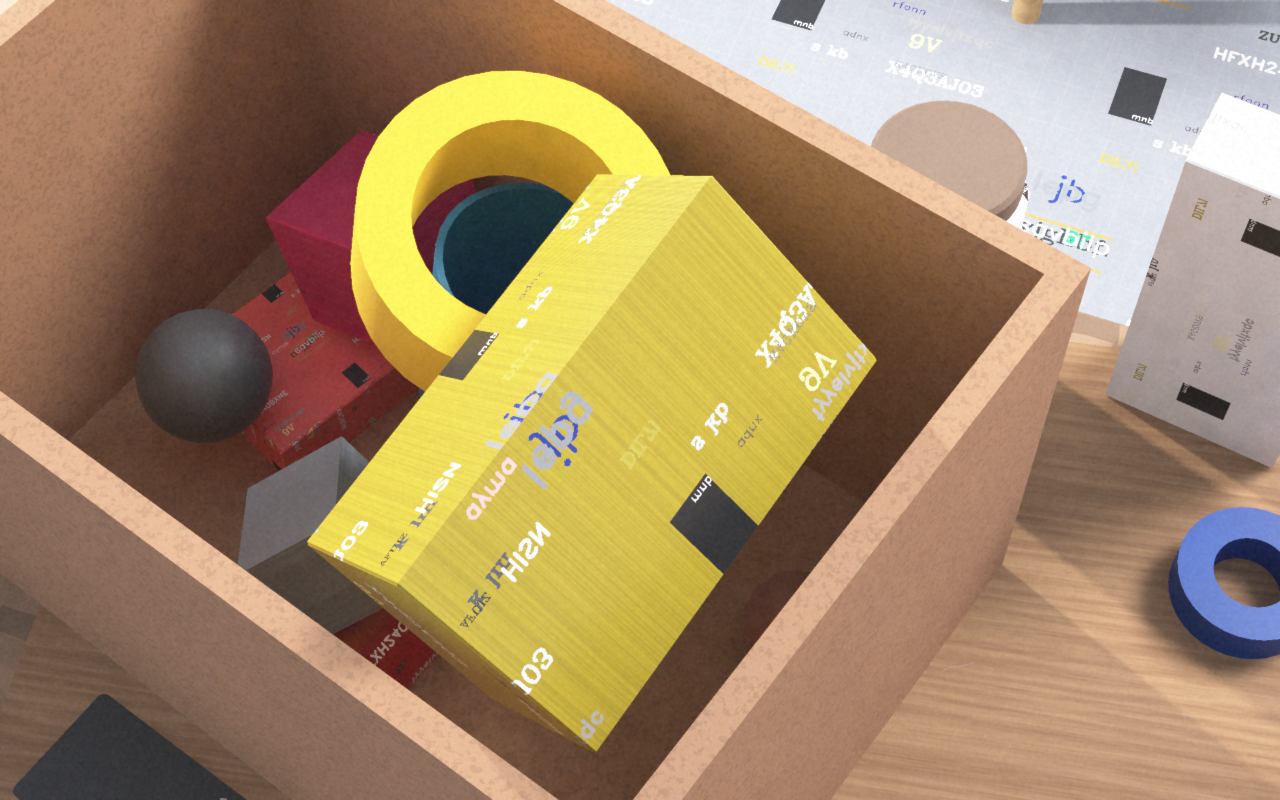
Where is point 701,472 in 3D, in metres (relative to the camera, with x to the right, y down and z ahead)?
(0.019, 0.023, 0.603)

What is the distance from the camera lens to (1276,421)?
82.0 cm

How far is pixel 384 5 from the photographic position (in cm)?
79.1

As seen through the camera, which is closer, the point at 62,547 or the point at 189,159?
the point at 62,547

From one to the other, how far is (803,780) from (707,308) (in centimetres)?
19.8

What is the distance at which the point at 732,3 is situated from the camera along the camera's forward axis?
194.3cm

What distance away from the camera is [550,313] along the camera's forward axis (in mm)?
604

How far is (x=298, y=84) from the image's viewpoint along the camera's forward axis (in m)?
0.871

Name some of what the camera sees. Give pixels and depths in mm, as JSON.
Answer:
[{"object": "ball", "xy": [204, 376], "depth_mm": 789}, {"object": "box", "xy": [598, 450], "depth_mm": 583}]

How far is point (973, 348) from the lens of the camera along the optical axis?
698 mm

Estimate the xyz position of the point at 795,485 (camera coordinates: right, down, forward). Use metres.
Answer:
(0.068, 0.037, 0.846)

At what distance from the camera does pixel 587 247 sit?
24.36 inches

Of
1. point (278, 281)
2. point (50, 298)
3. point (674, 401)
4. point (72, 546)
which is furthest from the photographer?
point (278, 281)

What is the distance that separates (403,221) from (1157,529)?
368mm

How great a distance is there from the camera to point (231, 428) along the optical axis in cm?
80.5

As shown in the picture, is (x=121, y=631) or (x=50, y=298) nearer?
(x=121, y=631)

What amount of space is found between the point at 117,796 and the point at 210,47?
31.0 centimetres

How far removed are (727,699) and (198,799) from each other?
12.11 inches
